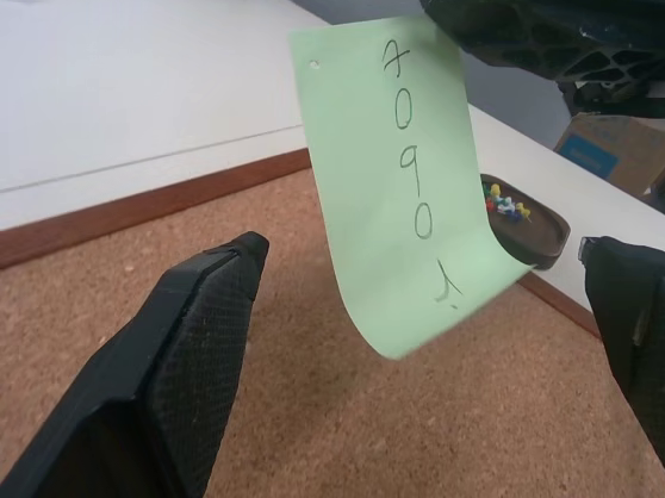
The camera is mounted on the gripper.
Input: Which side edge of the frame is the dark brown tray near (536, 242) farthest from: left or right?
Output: left
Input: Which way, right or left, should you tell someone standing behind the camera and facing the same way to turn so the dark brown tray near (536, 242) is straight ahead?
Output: right
